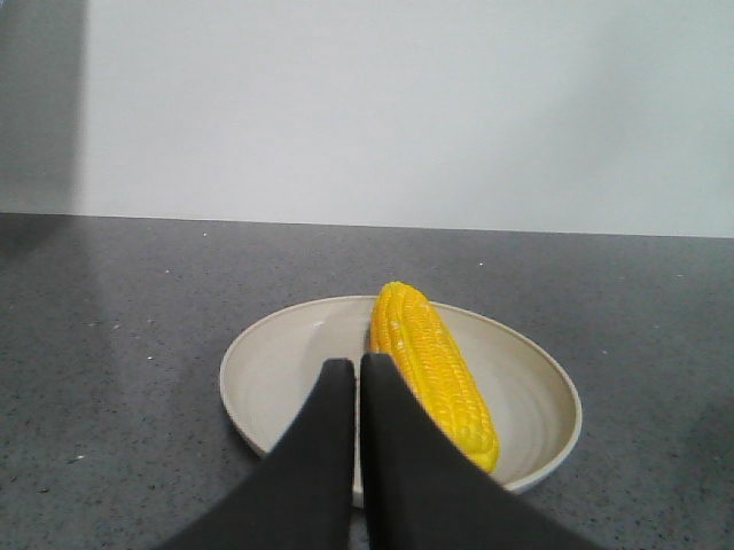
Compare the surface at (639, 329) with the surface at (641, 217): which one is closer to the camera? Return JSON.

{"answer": "surface at (639, 329)"}

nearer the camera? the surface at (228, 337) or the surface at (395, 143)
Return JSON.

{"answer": "surface at (228, 337)"}

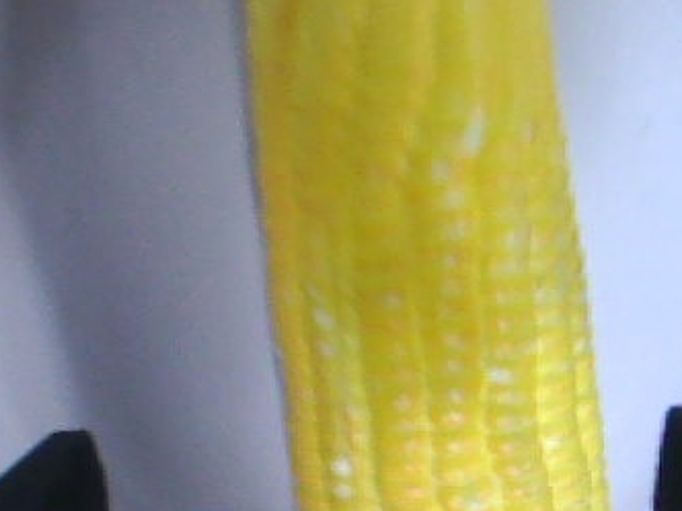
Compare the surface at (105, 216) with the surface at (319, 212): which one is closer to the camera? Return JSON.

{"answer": "surface at (319, 212)"}

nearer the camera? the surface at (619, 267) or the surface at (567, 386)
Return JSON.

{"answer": "surface at (567, 386)"}

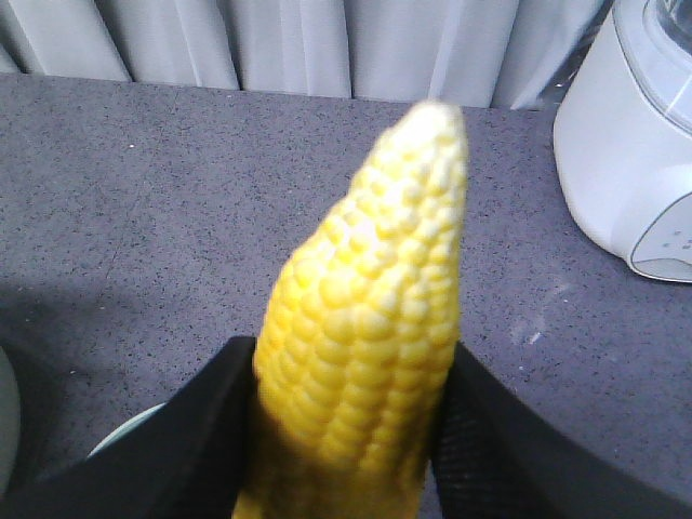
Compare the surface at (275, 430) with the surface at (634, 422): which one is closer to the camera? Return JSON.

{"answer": "surface at (275, 430)"}

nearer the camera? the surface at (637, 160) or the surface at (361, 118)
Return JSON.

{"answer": "surface at (637, 160)"}

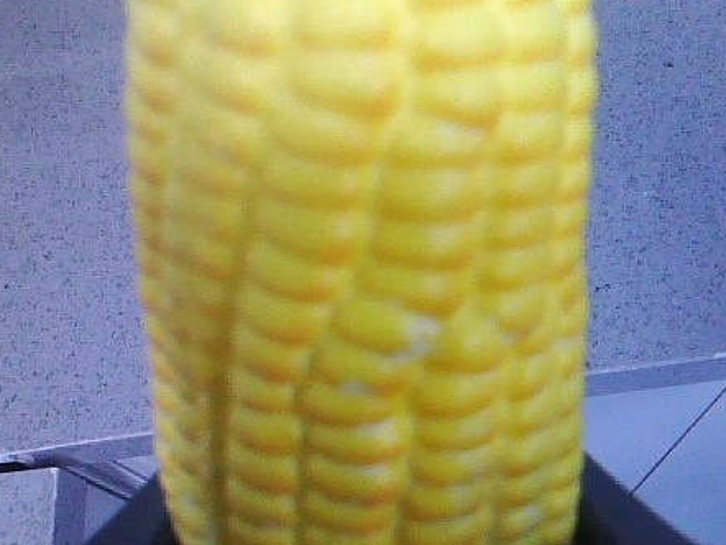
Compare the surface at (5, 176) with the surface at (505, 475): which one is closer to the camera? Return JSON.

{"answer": "surface at (505, 475)"}

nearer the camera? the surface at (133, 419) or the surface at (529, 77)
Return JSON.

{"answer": "surface at (529, 77)"}

